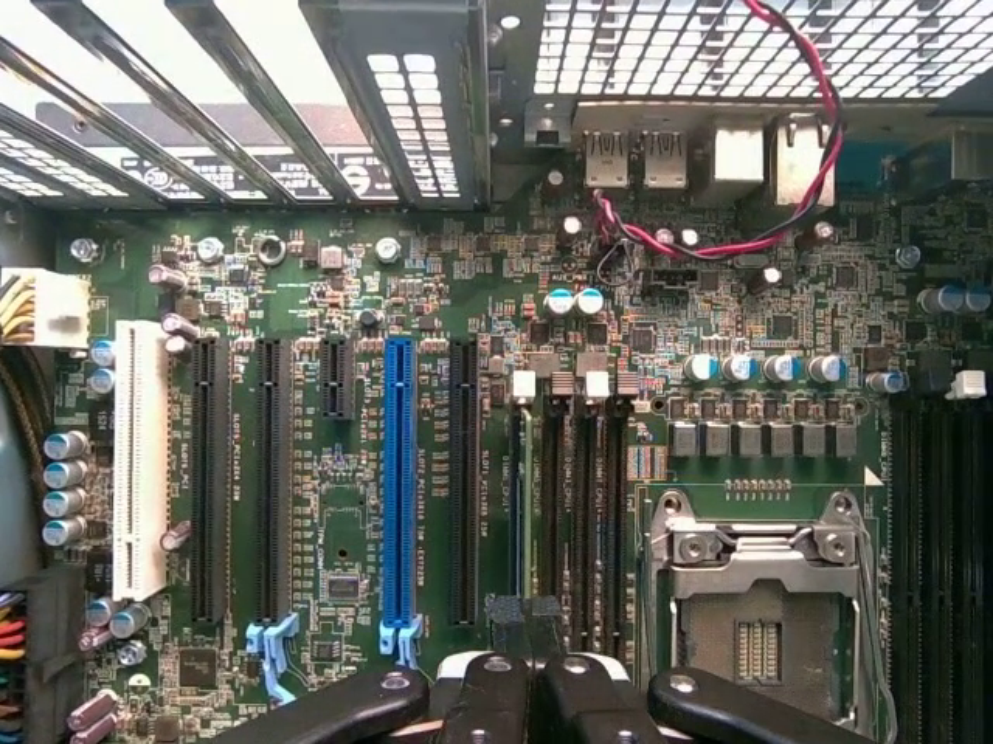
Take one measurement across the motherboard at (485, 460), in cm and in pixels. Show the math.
Physical size ≈ 26.5 cm
Edge pixels: (89, 465), (891, 456)
Apparent size = √((891 − 89)² + (465 − 456)²) = 802 px
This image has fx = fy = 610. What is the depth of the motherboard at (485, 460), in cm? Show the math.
Distance = focal length × physical size / apparent size = 610 × 26.5 / 802 = 20.2 cm
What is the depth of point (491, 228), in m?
0.202
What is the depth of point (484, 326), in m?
0.201
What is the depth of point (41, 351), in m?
0.192
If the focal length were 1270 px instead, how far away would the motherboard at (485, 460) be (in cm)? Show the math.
Distance = focal length × physical size / apparent size = 1270 × 26.5 / 802 = 42.0 cm
